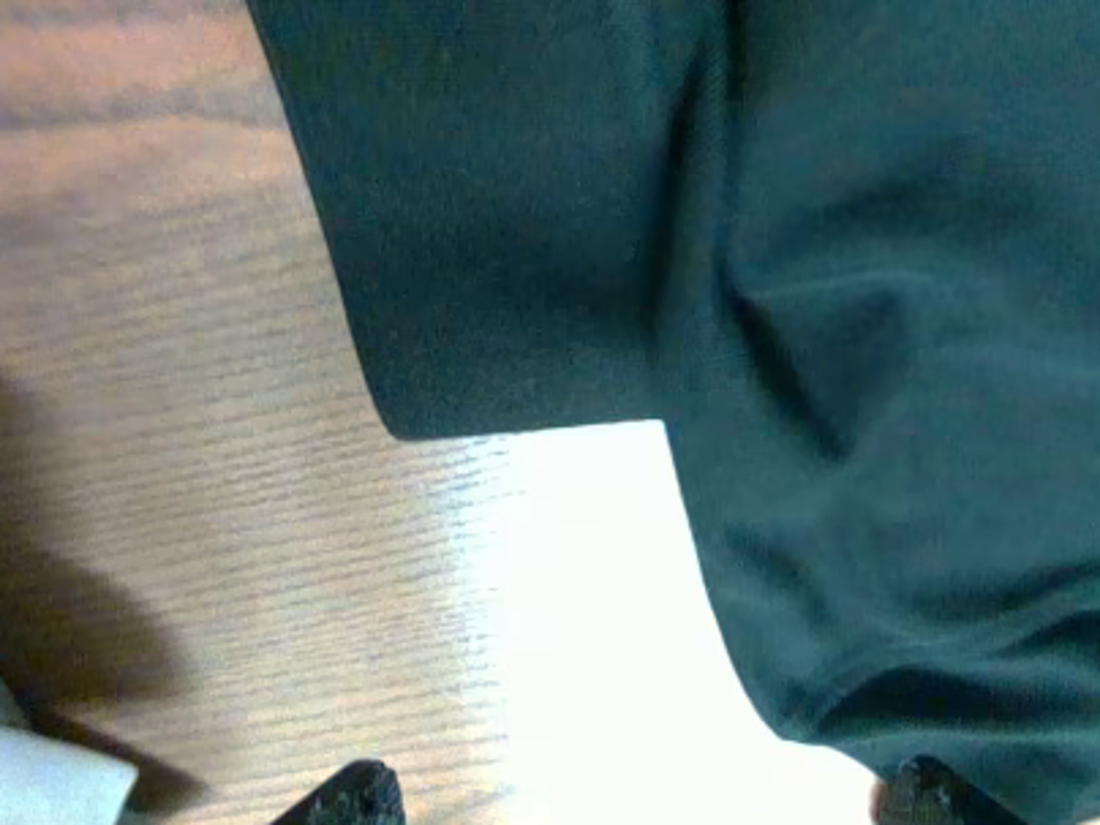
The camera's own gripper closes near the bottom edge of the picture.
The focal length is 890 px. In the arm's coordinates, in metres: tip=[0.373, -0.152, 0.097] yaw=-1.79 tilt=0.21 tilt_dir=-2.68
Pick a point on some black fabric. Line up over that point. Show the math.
Black fabric: at (1030, 273)
Spot straight below the gripper: (576, 357)
Gap right in the picture ≈ 0.094 m
Gap up in the picture ≈ 0.014 m
Picture right, in the arm's axes = (cos(yaw), sin(yaw)) = (cos(-1.79), sin(-1.79)) = (-0.217, -0.976)
Picture up, in the arm's axes = (-sin(yaw), cos(yaw)) = (0.976, -0.217)
Move = gap right × picture right + gap up × picture up = 0.094 × (-0.217, -0.976) + 0.014 × (0.976, -0.217) = (-0.007, -0.095) m
Target = tip + move = (0.373, -0.152) + (-0.007, -0.095) = (0.366, -0.247) m
Distance to move = √((-0.007)² + (-0.095)²) = 0.095 m
Lined up before moving (within 0.02 m)? 0.095 ≥ 0.02, so no
